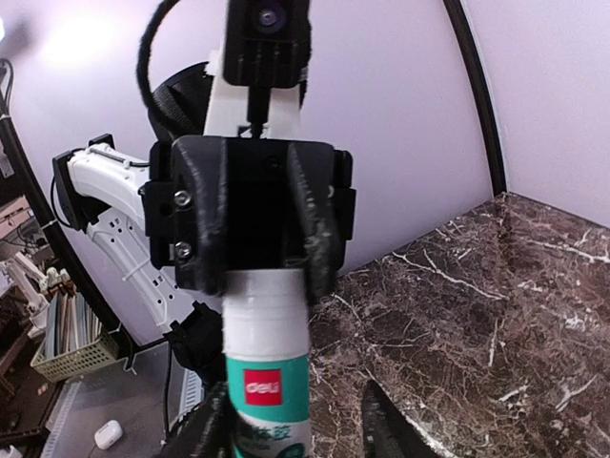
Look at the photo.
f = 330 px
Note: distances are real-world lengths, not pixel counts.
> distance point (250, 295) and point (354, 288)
Best guess: 22.3 inches.
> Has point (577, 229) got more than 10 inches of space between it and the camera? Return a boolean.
True
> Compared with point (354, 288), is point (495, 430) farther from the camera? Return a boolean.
False
